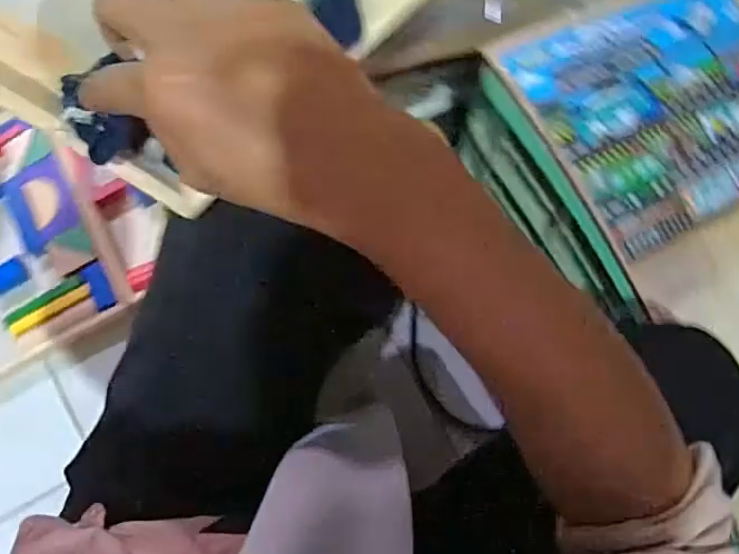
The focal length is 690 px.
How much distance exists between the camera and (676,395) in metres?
0.48

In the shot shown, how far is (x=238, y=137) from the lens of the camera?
0.22 m

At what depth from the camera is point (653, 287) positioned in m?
0.54

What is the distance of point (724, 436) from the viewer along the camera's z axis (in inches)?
17.30

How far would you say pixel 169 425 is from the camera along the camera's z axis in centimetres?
43.8

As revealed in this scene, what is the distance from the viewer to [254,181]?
0.744 feet

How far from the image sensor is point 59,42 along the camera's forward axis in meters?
0.27

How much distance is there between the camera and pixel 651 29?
610mm

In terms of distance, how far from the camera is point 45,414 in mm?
809
